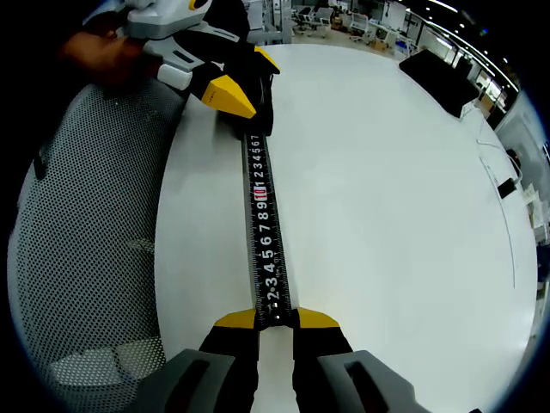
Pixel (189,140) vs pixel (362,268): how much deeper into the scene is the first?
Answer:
56 mm
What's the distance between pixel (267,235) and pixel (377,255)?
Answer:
94 mm
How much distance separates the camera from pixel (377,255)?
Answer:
135 mm
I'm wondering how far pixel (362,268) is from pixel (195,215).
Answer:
151 mm
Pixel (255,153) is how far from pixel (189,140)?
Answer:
98 mm
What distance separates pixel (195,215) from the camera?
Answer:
154 mm
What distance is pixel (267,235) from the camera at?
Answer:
127 mm
